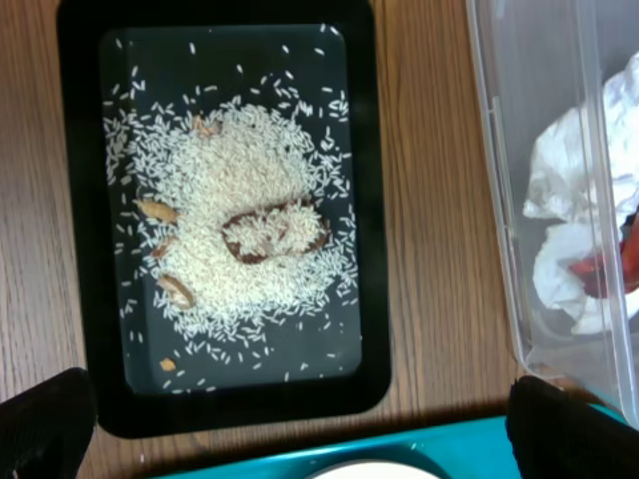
Which object lies further away from the lens, pixel (593,72) or pixel (120,264)? Tell me briefly. My answer is pixel (120,264).
Estimate the distance between the camera and pixel (558,262). No need to be exact. Tell me briefly. The camera is 0.29 m from pixel (558,262).
From where this photo was taken, how far away is pixel (214,331)? No need to be exact. Tell me briefly. Around 0.30 m.
Estimate how far pixel (214,331) lies from pixel (35,357) in the physical scene. No need to be exact. Tell me briefly. approx 0.12 m
Camera distance of pixel (35,357)? No need to be exact. Tell me briefly. The camera is 0.28 m from pixel (35,357).
Distance of pixel (285,221) from the lens? No need to be exact. Tell me briefly. It's 0.30 m away.
Depth to pixel (266,157), please. No need to be exact. Tell me briefly. The camera is 0.30 m from pixel (266,157).
